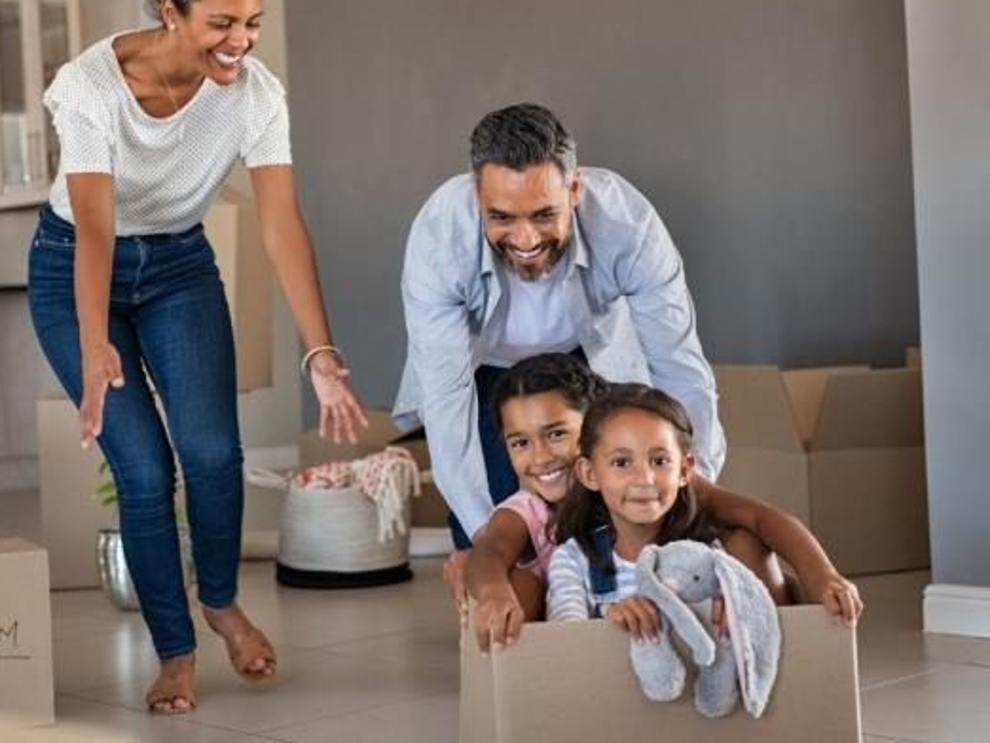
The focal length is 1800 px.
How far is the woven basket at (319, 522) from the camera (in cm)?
390.6
